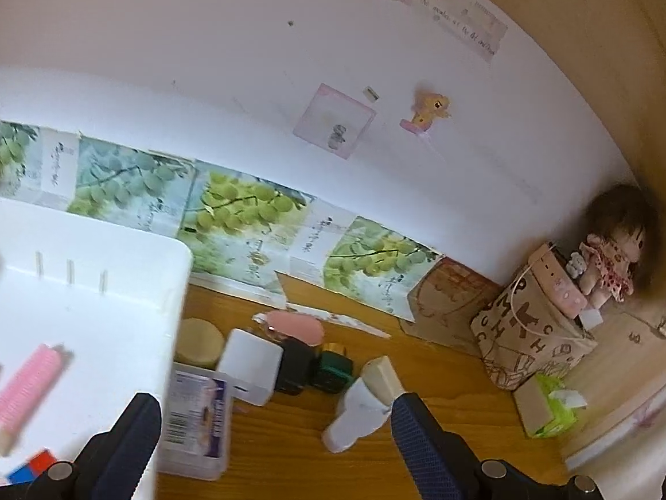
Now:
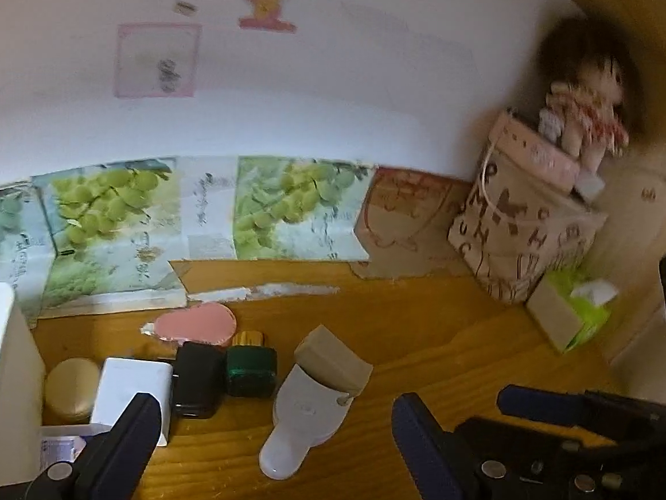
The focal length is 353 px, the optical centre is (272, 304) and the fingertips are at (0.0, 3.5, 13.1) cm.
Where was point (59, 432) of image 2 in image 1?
[191, 371]
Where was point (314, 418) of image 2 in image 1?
[367, 416]
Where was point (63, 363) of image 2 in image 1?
[190, 320]
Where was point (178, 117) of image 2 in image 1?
[329, 169]
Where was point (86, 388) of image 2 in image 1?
[211, 345]
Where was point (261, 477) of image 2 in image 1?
[321, 447]
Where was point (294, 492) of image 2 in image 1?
[341, 464]
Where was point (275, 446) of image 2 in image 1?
[339, 427]
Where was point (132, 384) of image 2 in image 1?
[255, 354]
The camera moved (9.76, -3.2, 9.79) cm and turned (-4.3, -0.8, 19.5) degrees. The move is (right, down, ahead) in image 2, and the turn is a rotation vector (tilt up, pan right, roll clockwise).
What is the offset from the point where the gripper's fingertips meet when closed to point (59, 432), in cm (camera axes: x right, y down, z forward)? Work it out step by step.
In image 1: (191, 371)
Lens distortion: too large to triangulate
Depth: about 19.0 cm
Right of the camera: about -14.0 cm
Down from the camera: about 8.4 cm
From the fingertips = (right, down, depth) - fingertips = (-14.0, 8.4, 19.0) - (0.0, 3.5, 13.1) = (-14.0, 4.9, 5.9) cm
Is that point where the fingertips would close? no
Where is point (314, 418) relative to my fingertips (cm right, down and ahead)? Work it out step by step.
In image 1: (367, 416)
Lens distortion: too large to triangulate
Depth: about 24.4 cm
Right of the camera: about 3.0 cm
Down from the camera: about 8.2 cm
From the fingertips = (right, down, depth) - fingertips = (3.0, 8.2, 24.4) - (0.0, 3.5, 13.1) = (3.0, 4.7, 11.3) cm
Is that point where the fingertips would close? no
